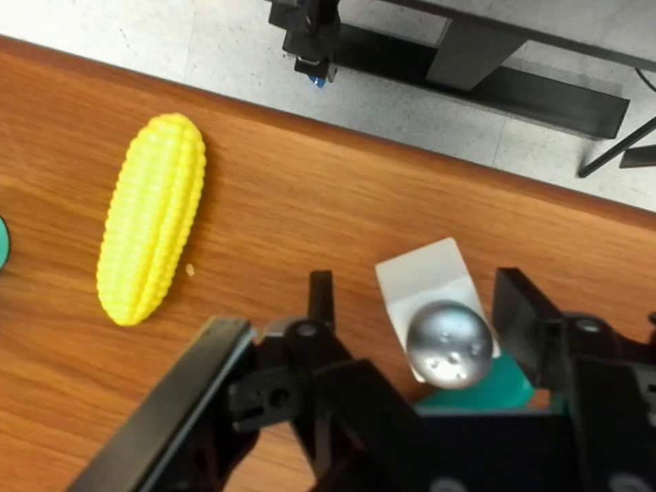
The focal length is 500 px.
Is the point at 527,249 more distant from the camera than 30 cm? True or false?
False
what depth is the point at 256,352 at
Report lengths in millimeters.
About 122 mm.
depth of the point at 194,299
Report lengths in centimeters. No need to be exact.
It's 24 cm away.
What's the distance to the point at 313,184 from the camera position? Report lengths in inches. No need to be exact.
Roughly 9 in from the viewpoint.
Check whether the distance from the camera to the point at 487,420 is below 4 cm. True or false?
False
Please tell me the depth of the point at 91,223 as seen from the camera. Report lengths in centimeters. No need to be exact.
Looks like 24 cm.
